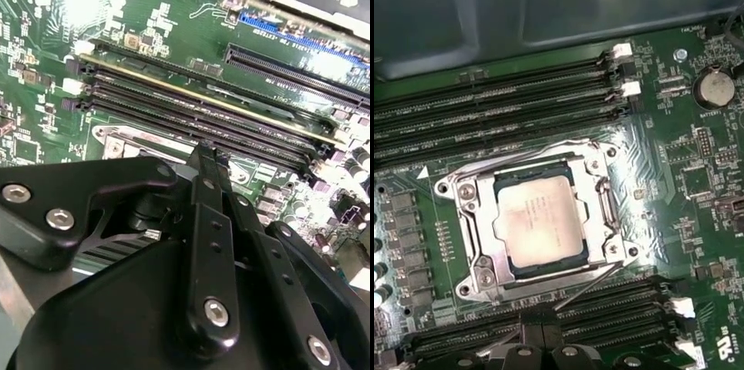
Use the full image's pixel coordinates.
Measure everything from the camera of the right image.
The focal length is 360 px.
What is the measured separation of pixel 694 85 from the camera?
0.214m

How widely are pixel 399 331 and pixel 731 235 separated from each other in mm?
191

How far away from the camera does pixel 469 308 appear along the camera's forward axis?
0.614 feet

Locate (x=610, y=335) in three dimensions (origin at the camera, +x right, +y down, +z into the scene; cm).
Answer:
(2.7, 8.1, 19.6)

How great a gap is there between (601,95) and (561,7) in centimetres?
5.4

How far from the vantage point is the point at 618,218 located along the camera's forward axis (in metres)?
0.199

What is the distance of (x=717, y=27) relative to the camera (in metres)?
0.213

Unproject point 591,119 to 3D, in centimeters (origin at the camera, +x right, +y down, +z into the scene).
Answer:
(1.7, -3.6, 20.1)

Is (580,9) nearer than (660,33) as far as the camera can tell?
Yes

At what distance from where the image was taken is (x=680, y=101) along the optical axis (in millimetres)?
213

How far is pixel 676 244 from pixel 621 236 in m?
0.033

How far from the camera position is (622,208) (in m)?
0.204

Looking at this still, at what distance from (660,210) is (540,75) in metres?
0.100

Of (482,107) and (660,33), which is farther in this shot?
(660,33)

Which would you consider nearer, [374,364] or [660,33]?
[374,364]

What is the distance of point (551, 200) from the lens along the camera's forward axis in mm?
190

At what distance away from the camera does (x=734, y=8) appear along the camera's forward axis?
0.212m

